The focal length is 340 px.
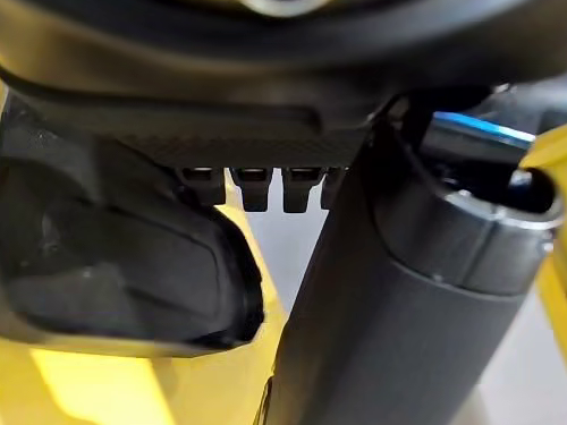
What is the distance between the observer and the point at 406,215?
0.192 feet

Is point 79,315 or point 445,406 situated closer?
point 445,406

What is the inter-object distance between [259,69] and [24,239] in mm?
127

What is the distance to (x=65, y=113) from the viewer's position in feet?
0.188

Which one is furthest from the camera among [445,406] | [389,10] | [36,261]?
[36,261]

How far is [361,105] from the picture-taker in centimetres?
5.7

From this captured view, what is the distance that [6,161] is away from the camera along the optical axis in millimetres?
125

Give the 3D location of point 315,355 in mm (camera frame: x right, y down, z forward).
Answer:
(7, 32, 76)

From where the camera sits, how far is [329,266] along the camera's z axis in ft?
0.237

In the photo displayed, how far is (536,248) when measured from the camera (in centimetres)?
5.5

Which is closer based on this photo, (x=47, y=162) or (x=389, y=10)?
(x=389, y=10)

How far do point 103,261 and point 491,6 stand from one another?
0.538ft

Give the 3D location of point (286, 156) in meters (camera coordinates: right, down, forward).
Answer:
(0.000, -0.014, 0.089)

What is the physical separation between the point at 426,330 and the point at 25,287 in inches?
5.33

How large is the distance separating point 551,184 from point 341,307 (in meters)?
0.043

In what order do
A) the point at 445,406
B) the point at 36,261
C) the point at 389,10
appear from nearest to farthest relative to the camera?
1. the point at 389,10
2. the point at 445,406
3. the point at 36,261

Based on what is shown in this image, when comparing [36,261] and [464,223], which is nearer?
[464,223]

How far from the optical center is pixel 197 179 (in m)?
0.120

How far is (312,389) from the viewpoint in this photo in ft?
0.254

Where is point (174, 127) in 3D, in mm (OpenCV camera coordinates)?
(-20, -15, 62)

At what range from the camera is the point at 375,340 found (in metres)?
0.066

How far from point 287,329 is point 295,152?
0.046m

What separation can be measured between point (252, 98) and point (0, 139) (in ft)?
0.382
